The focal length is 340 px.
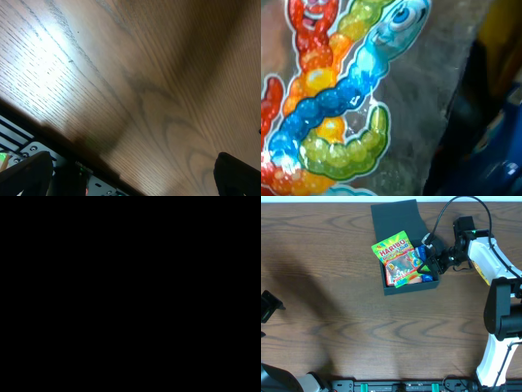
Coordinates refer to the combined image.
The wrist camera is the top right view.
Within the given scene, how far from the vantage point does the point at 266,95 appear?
100 mm

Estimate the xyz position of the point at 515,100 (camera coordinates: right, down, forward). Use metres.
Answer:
(0.037, 0.001, 0.115)

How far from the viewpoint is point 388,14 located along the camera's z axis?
9.3 centimetres

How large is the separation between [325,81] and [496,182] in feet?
0.20

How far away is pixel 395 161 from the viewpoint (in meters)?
0.09

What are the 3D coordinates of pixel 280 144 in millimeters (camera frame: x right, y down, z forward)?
(-34, 14, 97)

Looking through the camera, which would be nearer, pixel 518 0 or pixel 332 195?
pixel 332 195

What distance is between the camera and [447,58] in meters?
0.09

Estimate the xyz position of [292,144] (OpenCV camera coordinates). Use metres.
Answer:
(-0.029, 0.014, 0.096)

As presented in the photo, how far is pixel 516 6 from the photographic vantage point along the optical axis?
0.393 feet

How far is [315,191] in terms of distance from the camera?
9.3 centimetres

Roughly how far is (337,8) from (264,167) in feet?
0.17

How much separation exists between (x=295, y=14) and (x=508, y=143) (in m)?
0.08

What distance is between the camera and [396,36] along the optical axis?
0.09 meters

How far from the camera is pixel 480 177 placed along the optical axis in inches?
4.44

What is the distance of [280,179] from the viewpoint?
0.10 meters

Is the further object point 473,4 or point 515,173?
point 515,173

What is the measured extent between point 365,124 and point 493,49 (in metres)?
0.06

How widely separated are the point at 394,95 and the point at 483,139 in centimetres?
4.0

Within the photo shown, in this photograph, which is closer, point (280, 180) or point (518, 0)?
point (280, 180)
